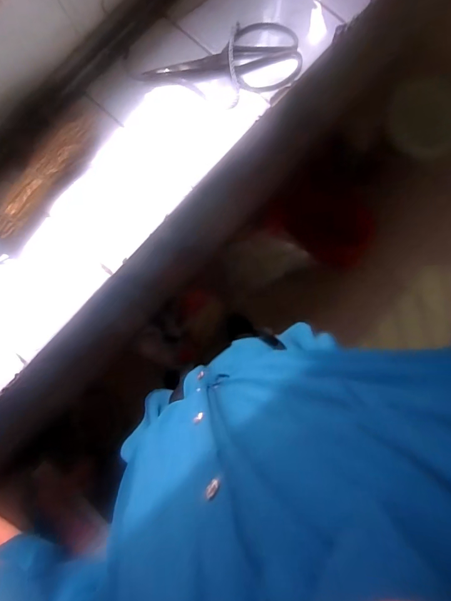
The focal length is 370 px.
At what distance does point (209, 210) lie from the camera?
44.90 inches

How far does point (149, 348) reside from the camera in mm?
1104

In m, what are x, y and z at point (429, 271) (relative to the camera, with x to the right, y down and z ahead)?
(0.700, -0.110, 1.356)

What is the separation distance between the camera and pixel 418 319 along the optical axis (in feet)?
4.486

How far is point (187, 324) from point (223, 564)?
1015mm

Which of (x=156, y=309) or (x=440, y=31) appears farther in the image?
(x=440, y=31)

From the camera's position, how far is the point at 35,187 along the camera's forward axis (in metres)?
0.425

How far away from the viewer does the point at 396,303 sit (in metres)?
1.383

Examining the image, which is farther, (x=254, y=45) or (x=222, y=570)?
(x=254, y=45)

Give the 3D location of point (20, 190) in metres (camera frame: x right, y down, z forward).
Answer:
(-0.245, -0.133, 0.415)

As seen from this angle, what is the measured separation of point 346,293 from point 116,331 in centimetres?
83.9

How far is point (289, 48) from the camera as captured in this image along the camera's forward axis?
0.472 metres

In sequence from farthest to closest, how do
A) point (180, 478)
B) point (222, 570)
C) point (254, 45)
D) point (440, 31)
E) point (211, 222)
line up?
1. point (440, 31)
2. point (211, 222)
3. point (254, 45)
4. point (180, 478)
5. point (222, 570)

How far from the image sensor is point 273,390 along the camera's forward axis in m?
0.336

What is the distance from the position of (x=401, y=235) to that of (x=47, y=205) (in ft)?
4.020

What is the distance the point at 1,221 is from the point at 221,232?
833mm

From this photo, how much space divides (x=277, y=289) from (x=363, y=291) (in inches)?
12.46

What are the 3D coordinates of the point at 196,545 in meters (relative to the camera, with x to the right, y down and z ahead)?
(-0.019, 0.145, 0.230)

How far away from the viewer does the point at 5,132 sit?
1.373ft

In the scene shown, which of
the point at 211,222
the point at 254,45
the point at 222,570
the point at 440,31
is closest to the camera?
the point at 222,570

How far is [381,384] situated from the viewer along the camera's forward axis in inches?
11.06

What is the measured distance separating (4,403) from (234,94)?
1.618ft

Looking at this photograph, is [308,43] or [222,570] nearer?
[222,570]
